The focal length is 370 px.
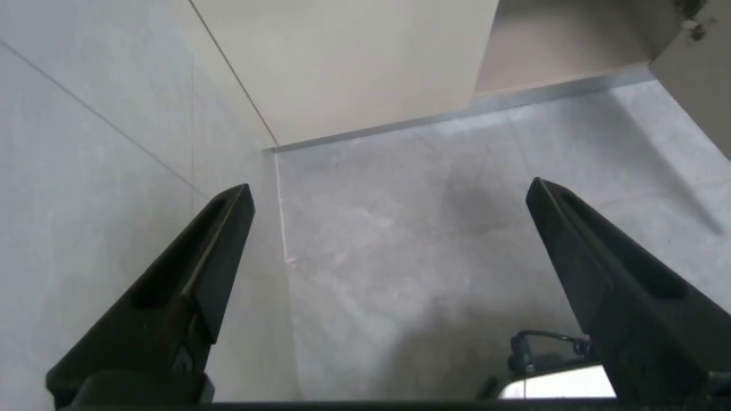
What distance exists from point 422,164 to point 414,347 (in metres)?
0.373

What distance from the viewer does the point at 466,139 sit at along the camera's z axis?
0.817m

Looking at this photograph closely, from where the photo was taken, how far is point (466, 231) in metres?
0.752

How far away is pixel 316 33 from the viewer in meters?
0.487

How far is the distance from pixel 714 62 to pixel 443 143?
45.9cm

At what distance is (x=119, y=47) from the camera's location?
337 millimetres

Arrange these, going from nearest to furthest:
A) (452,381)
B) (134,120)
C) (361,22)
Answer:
(134,120), (361,22), (452,381)

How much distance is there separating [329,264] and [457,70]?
0.430 meters

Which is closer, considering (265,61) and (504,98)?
(265,61)

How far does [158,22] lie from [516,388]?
59.4 cm

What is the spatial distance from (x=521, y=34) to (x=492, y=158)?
249mm

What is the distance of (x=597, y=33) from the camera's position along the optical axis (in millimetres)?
730

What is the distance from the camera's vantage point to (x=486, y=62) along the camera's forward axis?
727mm

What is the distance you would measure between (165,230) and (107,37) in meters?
0.179

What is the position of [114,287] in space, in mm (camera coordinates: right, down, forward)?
(-197, 61, 291)

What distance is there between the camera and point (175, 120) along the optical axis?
41.9 centimetres

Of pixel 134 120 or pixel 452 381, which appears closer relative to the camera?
pixel 134 120

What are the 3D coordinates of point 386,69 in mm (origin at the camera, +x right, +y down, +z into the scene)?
(33, -221, 584)

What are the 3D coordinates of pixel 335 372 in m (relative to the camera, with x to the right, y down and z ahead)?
(-0.056, 0.301, 0.686)

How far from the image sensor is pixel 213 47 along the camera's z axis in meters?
0.475

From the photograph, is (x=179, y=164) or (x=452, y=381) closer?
(x=179, y=164)

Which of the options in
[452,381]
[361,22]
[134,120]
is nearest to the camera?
[134,120]

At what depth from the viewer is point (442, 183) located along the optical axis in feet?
2.589
